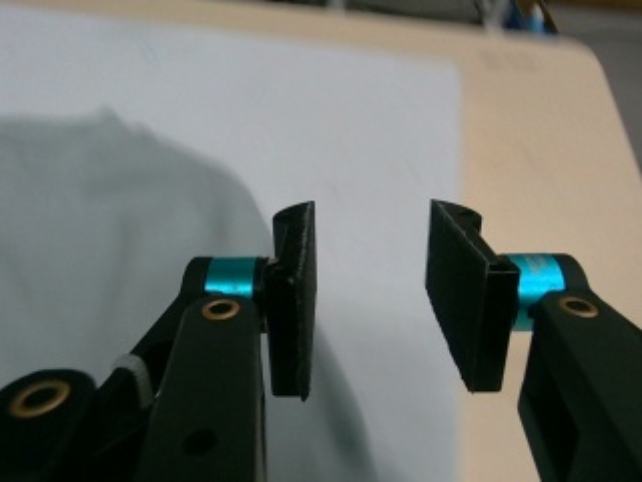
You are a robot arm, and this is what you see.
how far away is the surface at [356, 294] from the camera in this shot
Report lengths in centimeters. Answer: approx. 18.7 cm
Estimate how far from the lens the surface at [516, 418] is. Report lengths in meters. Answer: approx. 0.173 m
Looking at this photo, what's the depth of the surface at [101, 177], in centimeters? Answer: approx. 22.5 cm
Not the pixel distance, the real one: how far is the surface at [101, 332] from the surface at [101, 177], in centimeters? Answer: approx. 8.9 cm
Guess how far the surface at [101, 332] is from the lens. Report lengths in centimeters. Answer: approx. 17.5 cm
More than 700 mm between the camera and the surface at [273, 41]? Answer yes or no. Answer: no
